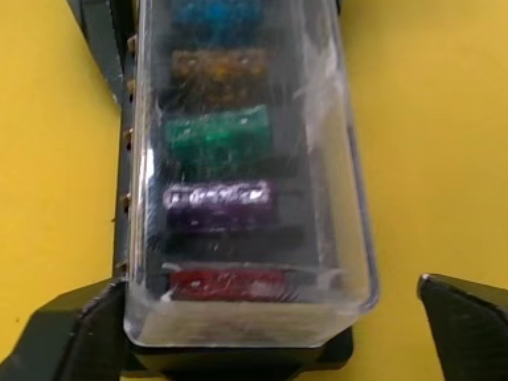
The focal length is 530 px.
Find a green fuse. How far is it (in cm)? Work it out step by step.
Position in the image: (232, 138)
Edges: (169, 149), (270, 133)
Size in the image = √((270 - 169)² + (149 - 133)²) = 102 px
Physical size ≈ 1.9 cm
Distance = focal length · physical size / size in the image = 530 · 1.9 / 102 = 9.9 cm
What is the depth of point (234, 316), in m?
0.086
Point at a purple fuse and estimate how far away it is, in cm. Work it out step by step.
Position in the image: (244, 205)
Edges: (166, 209), (275, 205)
Size in the image = √((275 - 166)² + (209 - 205)²) = 109 px
Physical size ≈ 1.9 cm
Distance = focal length · physical size / size in the image = 530 · 1.9 / 109 = 9.2 cm
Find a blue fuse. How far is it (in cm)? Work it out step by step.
Position in the image: (220, 19)
Edges: (173, 18), (261, 18)
Size in the image = 261 - 173 = 88 px
Physical size ≈ 1.9 cm
Distance = focal length · physical size / size in the image = 530 · 1.9 / 88 = 11.4 cm
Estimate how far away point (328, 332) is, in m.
0.090
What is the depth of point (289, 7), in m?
0.113
